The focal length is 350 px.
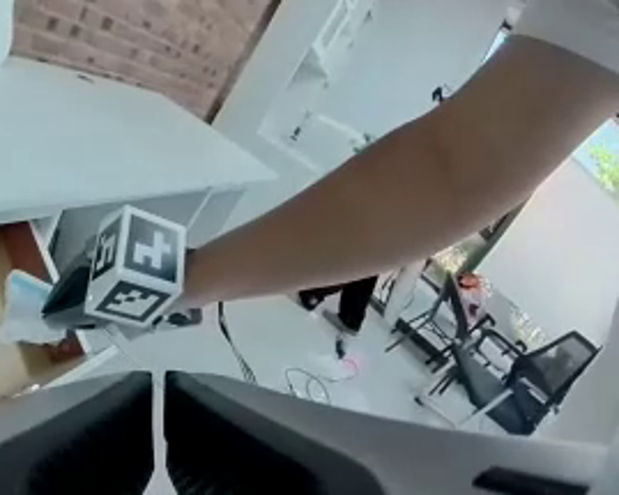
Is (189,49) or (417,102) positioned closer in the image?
(189,49)

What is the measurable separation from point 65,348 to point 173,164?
0.426 m

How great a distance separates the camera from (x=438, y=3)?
8.307 feet

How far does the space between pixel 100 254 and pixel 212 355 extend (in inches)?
49.60

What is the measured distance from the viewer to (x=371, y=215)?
0.264 metres

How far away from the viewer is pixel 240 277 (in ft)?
0.984

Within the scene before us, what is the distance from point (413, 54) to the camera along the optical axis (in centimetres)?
263.7

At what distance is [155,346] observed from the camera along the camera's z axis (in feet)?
4.049

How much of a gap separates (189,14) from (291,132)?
52.05 inches

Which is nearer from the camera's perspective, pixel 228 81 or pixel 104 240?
pixel 104 240

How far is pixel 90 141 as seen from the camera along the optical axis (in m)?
0.504

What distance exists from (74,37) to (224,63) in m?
0.957

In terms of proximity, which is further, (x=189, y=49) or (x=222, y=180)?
(x=189, y=49)

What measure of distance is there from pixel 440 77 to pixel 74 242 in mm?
2808

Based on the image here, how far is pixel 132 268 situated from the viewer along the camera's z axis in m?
0.248

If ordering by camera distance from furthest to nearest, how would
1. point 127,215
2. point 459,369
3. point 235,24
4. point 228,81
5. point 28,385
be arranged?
point 459,369 → point 228,81 → point 235,24 → point 28,385 → point 127,215

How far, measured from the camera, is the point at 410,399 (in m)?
2.377

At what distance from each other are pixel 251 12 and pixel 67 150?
149.5cm

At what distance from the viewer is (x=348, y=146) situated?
9.055ft

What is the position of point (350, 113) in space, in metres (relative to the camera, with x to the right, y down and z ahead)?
(0.367, -1.035, 2.770)

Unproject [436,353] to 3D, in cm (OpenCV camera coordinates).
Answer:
(106.4, 85.9, 303.0)

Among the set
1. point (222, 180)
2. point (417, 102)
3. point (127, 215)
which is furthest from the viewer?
point (417, 102)

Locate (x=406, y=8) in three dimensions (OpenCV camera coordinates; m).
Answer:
(0.897, -1.820, 2.552)
